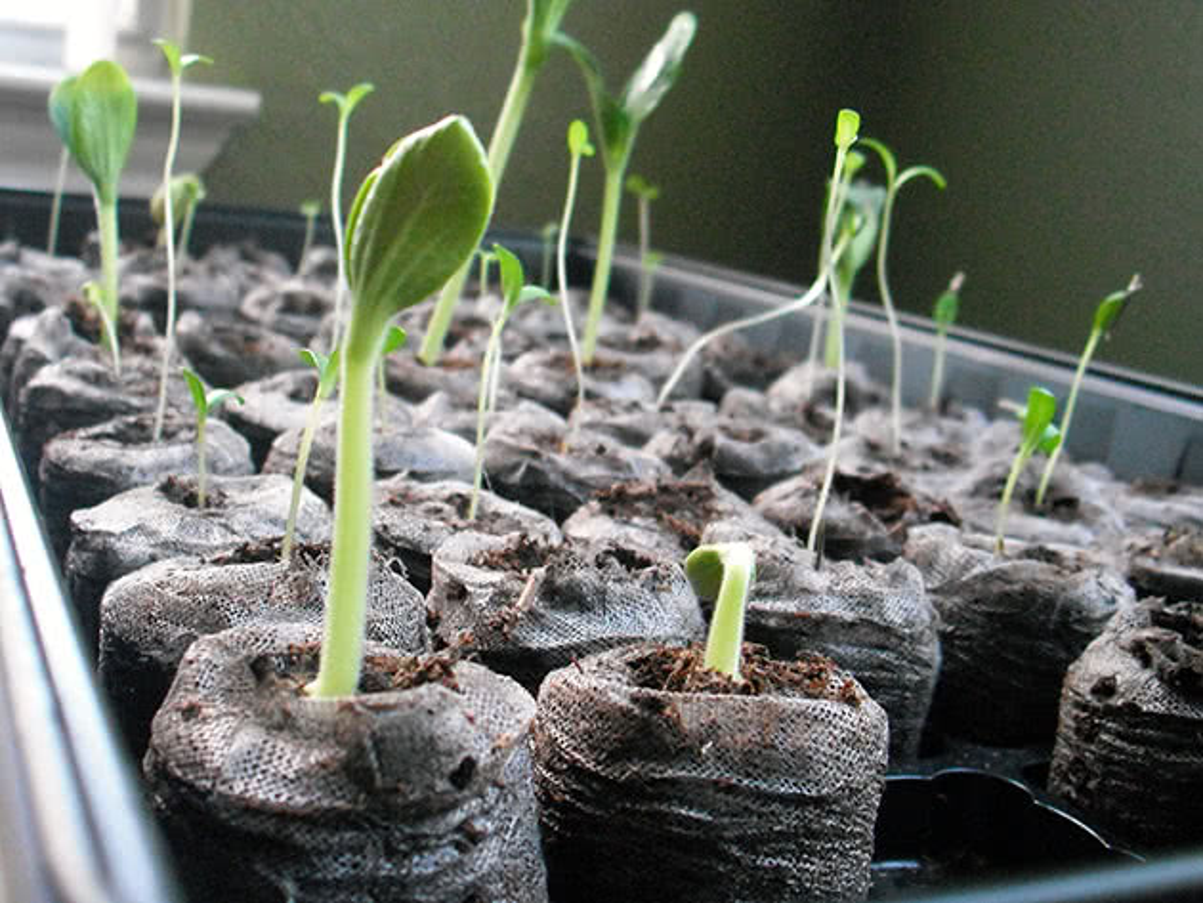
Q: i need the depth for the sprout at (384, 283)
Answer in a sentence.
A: The distance from the camera to the sprout at (384, 283) comes out to 23.0 centimeters.
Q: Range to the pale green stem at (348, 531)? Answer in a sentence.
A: The pale green stem at (348, 531) is at a depth of 23.8 centimeters.
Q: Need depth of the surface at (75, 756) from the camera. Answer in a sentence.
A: The surface at (75, 756) lies at roughly 20.4 centimeters from the camera.
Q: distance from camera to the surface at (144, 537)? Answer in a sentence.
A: The camera sees the surface at (144, 537) at a depth of 32.9 centimeters.
